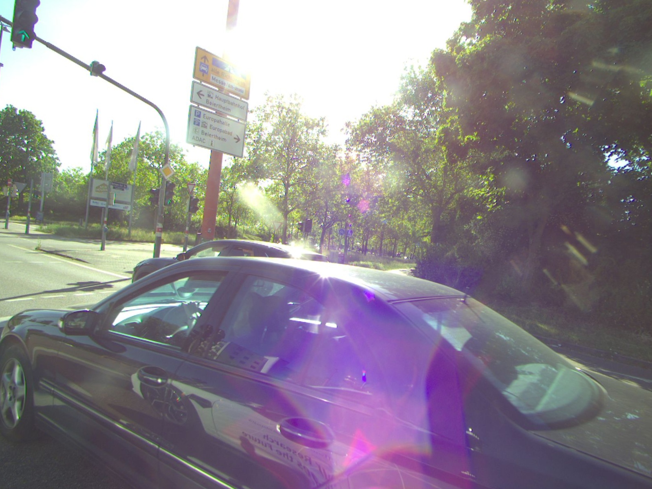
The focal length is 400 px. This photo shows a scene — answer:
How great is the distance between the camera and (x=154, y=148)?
41586 millimetres

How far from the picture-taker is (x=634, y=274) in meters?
11.7

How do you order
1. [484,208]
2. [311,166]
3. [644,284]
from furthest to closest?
[311,166] > [484,208] > [644,284]

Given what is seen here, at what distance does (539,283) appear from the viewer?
13981mm

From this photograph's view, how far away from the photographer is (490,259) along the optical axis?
1581cm

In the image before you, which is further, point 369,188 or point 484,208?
point 369,188

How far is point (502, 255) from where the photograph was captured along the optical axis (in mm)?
16210

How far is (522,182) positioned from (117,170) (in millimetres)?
61844

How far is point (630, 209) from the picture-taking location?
46.9ft

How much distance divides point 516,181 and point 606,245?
16.4ft

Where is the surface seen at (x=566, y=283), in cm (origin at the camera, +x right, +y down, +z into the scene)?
(799, 126, 1283)

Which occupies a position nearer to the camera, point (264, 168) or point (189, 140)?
point (189, 140)

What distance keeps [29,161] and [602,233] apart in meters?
66.6

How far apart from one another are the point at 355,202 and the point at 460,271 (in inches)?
689

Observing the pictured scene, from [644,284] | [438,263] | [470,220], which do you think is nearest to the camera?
[644,284]

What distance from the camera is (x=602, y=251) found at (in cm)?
1358

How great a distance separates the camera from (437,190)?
27702 millimetres

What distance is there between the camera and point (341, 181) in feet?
116

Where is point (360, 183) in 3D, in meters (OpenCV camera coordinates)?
(2.61, -4.34, 29.81)

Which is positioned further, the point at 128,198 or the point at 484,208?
the point at 128,198

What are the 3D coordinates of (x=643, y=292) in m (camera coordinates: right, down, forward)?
(9.00, 1.30, 10.84)

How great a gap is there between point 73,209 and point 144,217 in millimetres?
14821

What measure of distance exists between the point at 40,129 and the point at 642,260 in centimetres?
6912
